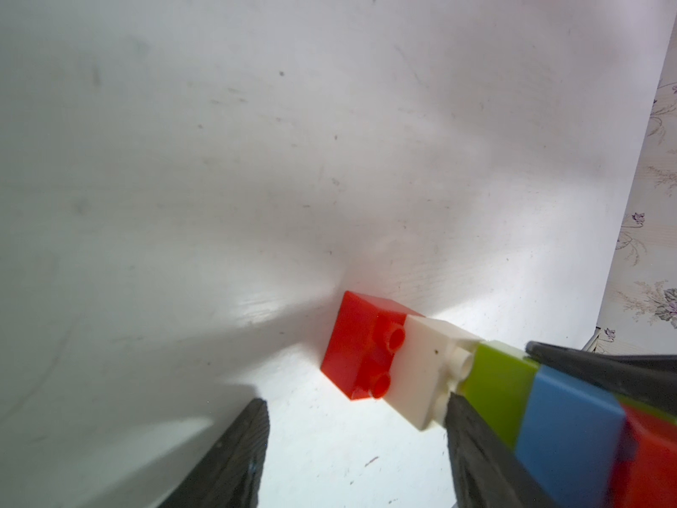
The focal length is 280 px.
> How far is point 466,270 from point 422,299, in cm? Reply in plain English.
The segment joining point 466,270 and point 422,299 has a length of 3.7 centimeters.
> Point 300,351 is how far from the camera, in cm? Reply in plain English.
From the lens, point 300,351 is about 10.0 centimeters away.
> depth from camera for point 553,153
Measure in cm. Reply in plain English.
The distance between the lens and point 553,153 is 19.8 centimeters.
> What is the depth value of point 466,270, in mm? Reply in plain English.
Point 466,270 lies at roughly 154 millimeters from the camera.
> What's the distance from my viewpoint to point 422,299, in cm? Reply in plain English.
In this image, the depth of point 422,299 is roughly 13.5 centimeters.
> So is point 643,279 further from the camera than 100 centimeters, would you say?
no
